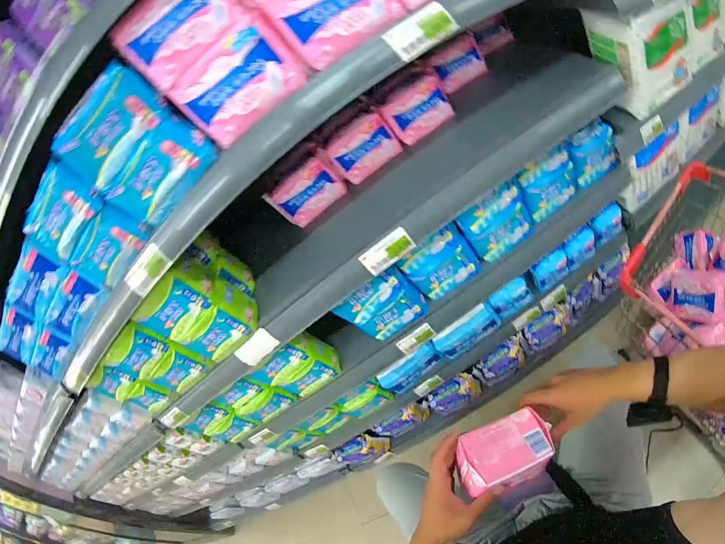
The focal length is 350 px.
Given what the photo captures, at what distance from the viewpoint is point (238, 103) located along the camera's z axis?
33.4 centimetres

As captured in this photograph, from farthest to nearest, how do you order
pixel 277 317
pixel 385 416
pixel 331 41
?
pixel 385 416 → pixel 277 317 → pixel 331 41

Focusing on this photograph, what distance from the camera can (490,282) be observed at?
71.8 centimetres

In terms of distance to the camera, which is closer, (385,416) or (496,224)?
(496,224)

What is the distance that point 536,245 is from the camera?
69.1 centimetres

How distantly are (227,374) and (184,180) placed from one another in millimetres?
399

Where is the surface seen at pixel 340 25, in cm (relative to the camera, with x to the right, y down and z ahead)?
(-2.9, -25.9, 30.2)

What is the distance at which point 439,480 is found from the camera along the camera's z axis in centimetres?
37.5

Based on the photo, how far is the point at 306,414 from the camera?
82.3cm

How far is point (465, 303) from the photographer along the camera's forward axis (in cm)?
73.6

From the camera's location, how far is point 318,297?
550 millimetres

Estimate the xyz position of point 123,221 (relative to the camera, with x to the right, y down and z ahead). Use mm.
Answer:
(-299, -63, 358)

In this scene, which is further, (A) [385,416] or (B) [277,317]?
(A) [385,416]

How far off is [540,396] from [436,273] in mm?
310

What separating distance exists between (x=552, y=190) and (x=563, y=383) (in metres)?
0.382

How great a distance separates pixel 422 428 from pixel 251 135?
0.989 m

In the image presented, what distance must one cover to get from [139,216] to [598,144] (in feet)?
2.610

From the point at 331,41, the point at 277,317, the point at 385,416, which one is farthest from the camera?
the point at 385,416

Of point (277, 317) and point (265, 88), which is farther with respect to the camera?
point (277, 317)

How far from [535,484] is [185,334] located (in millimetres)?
664

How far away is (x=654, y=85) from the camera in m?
0.429

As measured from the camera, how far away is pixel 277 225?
0.657m

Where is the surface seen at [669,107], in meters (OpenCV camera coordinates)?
(0.669, -0.377, 0.485)
